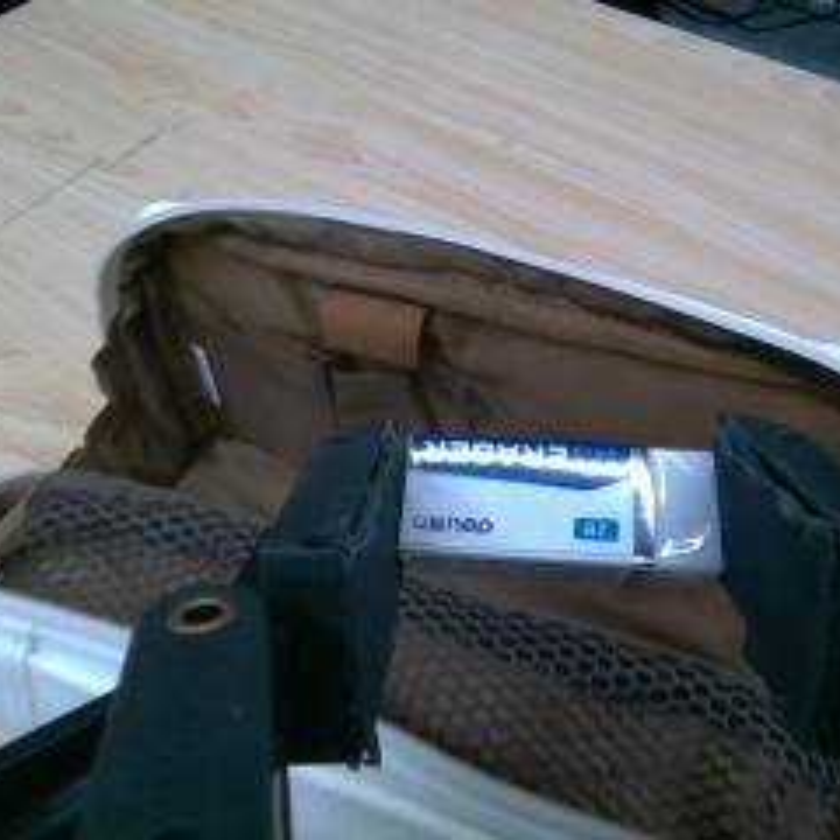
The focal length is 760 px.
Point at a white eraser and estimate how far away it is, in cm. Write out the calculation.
Position in the image: (540, 502)
Edge pixels: (560, 564), (568, 442)
Size in pixels = sqrt((568 - 560)**2 + (564 - 442)**2) = 122 px
True size ~ 1.6 cm
Depth = focal length * true size / size in pixels = 760 * 1.6 / 122 = 10.0 cm
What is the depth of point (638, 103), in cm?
36.5
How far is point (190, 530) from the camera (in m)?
0.17
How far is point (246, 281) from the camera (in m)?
0.19
